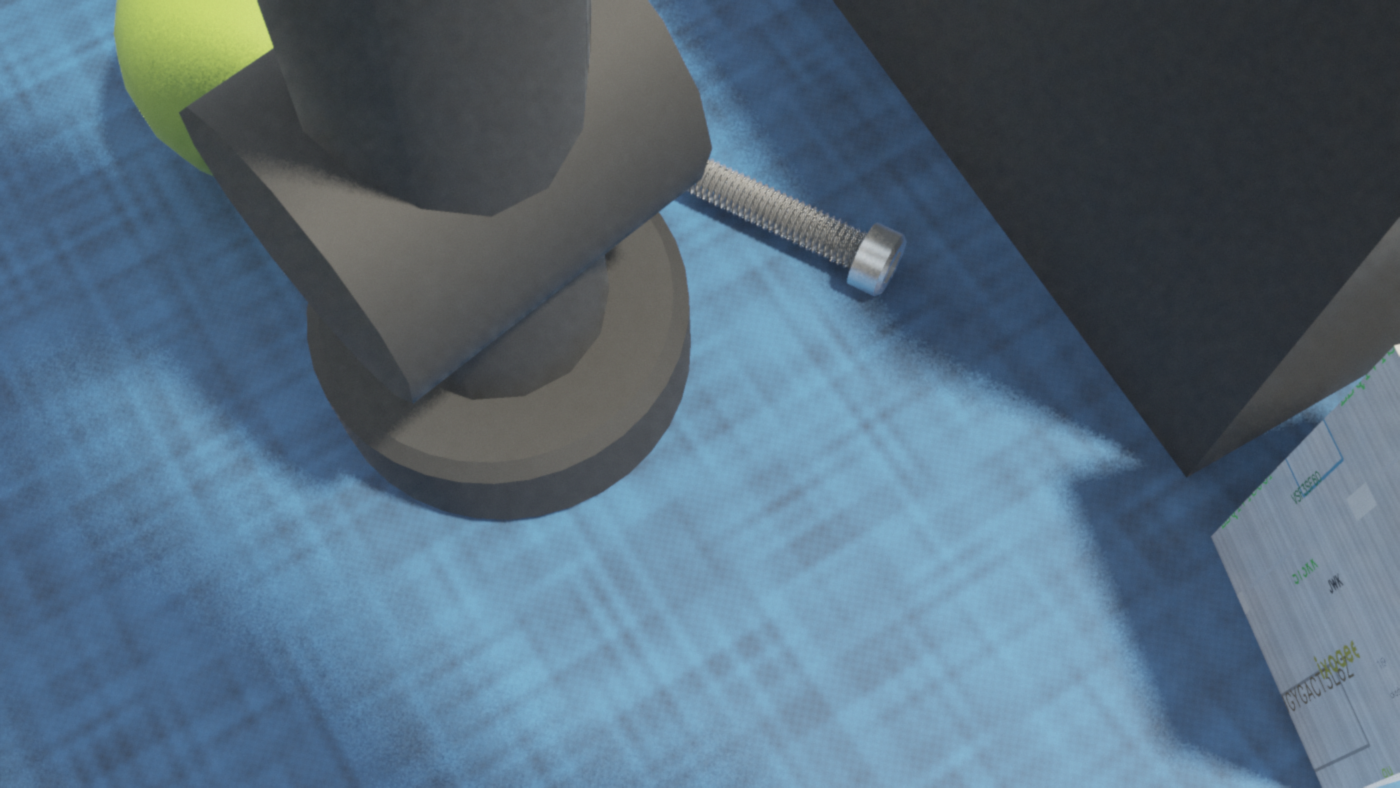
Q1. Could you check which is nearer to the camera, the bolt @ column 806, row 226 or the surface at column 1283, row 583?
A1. The surface at column 1283, row 583

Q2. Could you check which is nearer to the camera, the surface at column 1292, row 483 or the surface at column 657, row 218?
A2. The surface at column 1292, row 483

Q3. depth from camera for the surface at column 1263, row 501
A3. Approximately 35.6 centimeters

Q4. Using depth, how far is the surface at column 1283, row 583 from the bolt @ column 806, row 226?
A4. Approximately 15.3 centimeters

